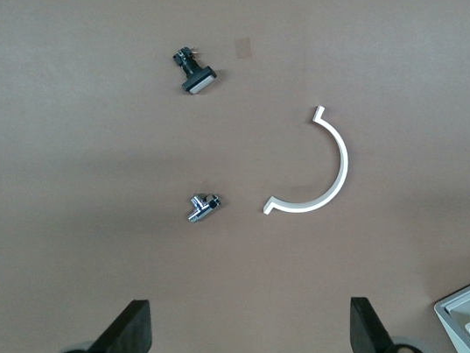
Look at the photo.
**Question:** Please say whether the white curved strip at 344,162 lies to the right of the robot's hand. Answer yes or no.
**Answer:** Yes.

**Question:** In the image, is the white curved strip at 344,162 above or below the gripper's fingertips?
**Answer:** Above.

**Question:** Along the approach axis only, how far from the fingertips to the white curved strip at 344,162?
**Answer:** 38.9 centimetres.

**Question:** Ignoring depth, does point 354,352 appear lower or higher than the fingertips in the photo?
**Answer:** Lower.

